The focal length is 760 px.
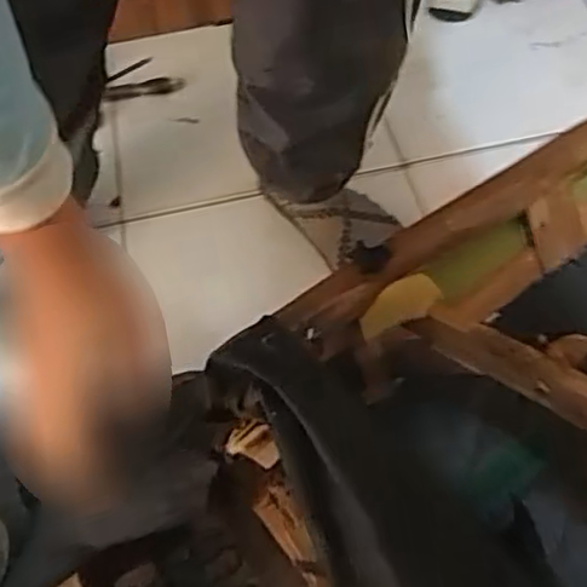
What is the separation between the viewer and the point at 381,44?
73.3 cm

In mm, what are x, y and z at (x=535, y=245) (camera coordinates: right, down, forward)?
(272, -59, 856)

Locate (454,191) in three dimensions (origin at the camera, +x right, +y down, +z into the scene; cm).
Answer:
(21.5, -14.0, 100.7)

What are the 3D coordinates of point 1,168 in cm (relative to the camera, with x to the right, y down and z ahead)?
(-16.2, -7.1, 42.0)

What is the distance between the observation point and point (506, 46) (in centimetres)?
117.0

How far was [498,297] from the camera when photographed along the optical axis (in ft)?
2.795

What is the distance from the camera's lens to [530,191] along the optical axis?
0.820 meters

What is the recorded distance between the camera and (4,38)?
1.320 feet

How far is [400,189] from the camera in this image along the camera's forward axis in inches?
39.53

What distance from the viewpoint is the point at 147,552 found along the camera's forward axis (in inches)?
27.31

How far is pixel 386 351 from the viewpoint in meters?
0.787

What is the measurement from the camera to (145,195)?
3.672 ft
